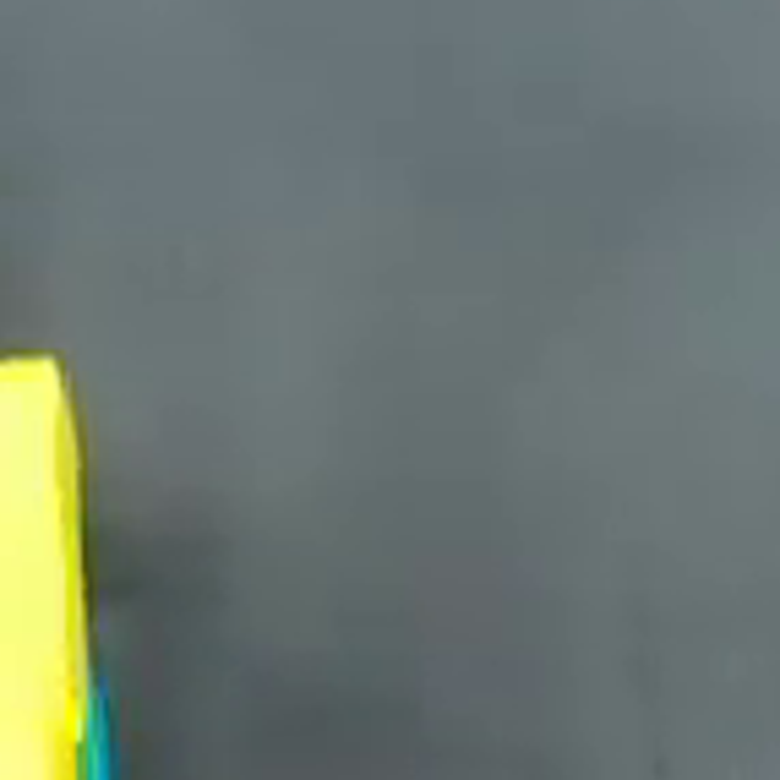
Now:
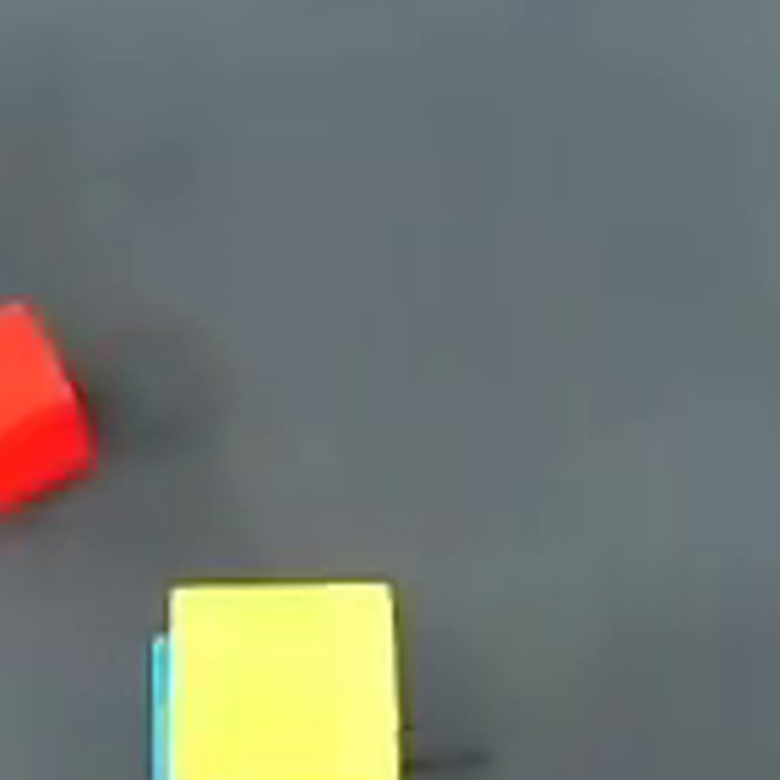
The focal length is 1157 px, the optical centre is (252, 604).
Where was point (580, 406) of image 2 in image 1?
[311, 284]
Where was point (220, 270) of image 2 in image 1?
[11, 198]
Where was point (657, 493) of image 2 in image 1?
[376, 350]
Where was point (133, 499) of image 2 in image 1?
out of view
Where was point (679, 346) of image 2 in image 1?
[402, 231]
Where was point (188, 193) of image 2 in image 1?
out of view
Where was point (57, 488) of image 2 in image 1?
out of view
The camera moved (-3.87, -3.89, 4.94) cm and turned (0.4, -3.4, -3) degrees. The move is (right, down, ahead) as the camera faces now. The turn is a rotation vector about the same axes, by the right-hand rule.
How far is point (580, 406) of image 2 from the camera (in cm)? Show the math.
Match in image 1: (311, 284)
Lens distortion: too large to triangulate
Depth ≈ 26.8 cm
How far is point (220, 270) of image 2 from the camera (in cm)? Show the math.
Match in image 1: (11, 198)
Lens distortion: too large to triangulate
Depth ≈ 28.7 cm
